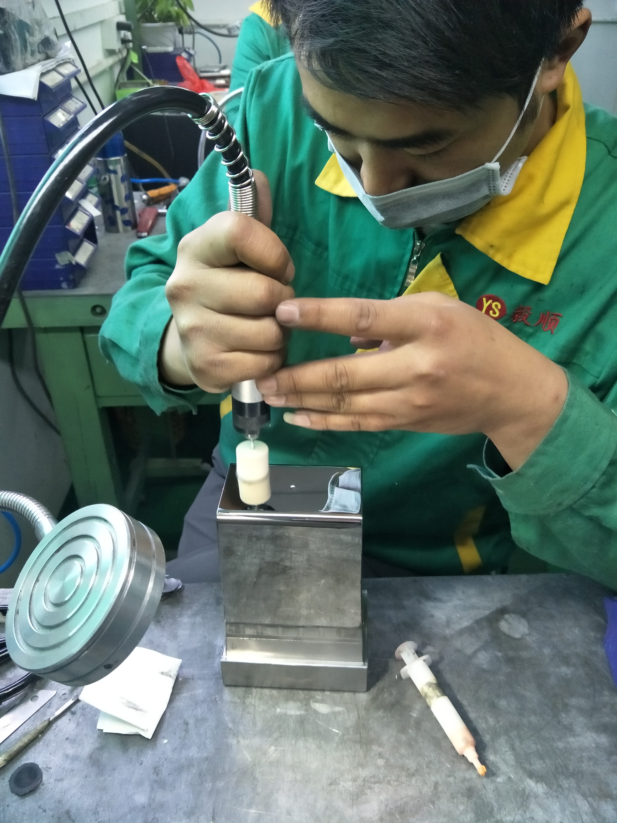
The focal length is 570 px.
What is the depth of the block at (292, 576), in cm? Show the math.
Opposite edges: (287, 465), (295, 687)
Real size ≈ 16.1 cm
Size in the image = √((295 - 287)² + (687 - 465)²) = 222 px
Distance from the camera = focal length · real size / size in the image = 570 · 16.1 / 222 = 41.3 cm
